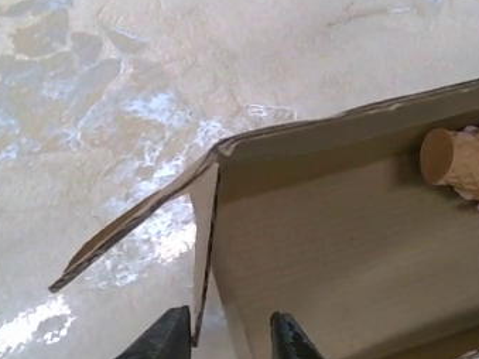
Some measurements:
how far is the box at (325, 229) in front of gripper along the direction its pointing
91 mm
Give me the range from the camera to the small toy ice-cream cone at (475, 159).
225 mm
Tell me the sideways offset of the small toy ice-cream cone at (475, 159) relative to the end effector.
97 mm right
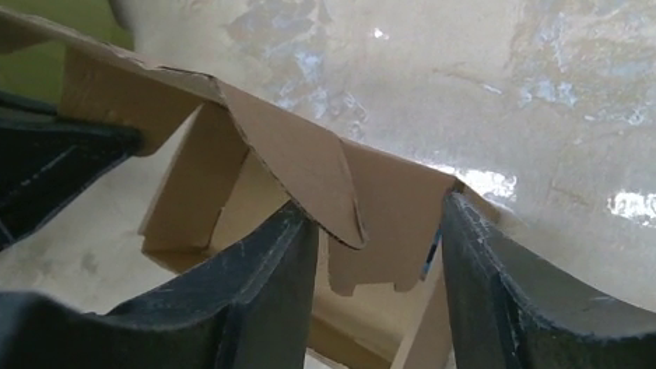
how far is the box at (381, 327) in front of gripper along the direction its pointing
23 mm
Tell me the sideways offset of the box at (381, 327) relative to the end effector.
1 mm right
